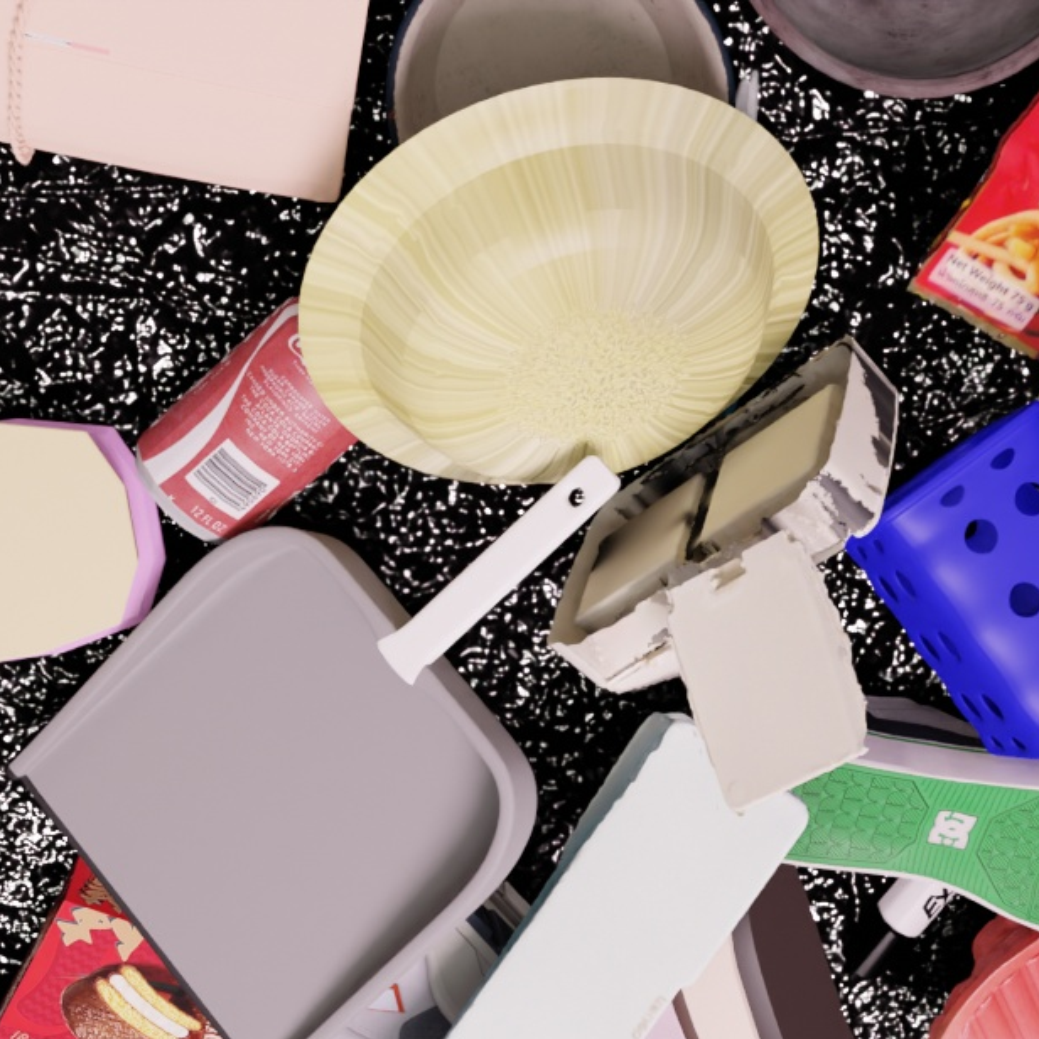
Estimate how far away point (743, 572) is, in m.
0.519
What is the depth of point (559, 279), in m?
0.516
